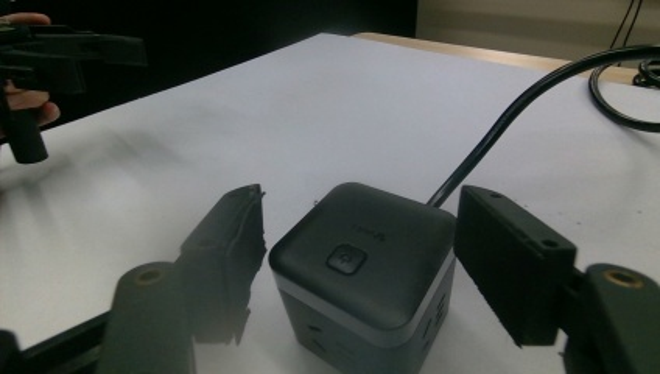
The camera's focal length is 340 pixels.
Input: Distance of point (x=319, y=278) from the lens?
Output: 117 mm.
Input: Please tell me whether point (x=209, y=239) or point (x=391, y=92) is farther from the camera.
Output: Point (x=391, y=92).
Input: Check which of the black cube power strip and point (x=341, y=190) is farther from the camera.
Output: Point (x=341, y=190).
